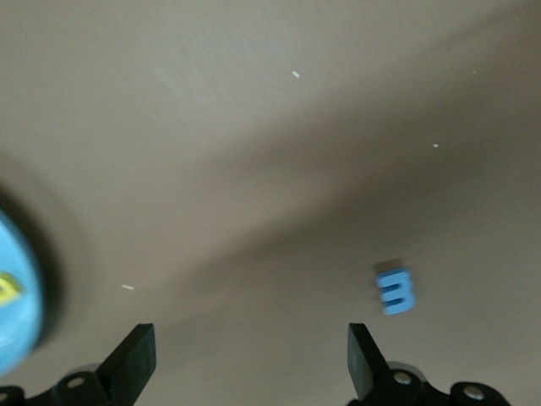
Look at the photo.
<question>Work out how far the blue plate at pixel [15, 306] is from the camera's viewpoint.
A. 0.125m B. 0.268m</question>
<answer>B. 0.268m</answer>
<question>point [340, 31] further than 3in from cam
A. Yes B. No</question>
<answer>A. Yes</answer>
